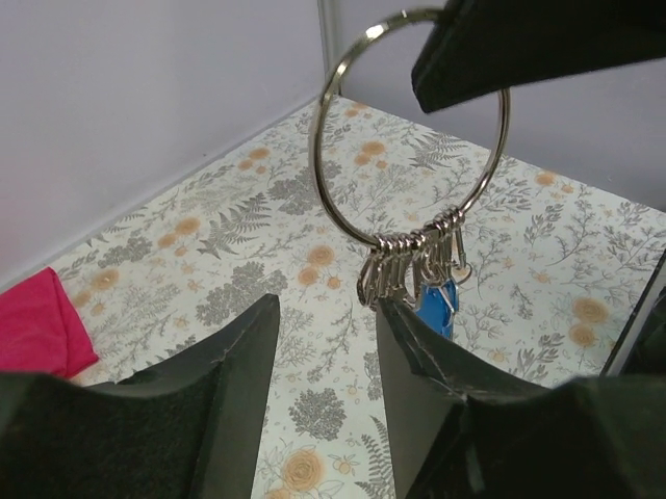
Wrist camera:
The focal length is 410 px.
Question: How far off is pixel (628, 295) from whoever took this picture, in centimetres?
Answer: 50.4 cm

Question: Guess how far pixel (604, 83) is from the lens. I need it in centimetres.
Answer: 59.0 cm

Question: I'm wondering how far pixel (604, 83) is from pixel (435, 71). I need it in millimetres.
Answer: 611 mm

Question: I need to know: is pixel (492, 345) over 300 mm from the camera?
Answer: yes

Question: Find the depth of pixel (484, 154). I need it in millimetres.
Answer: 723 mm

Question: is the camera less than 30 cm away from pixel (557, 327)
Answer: no

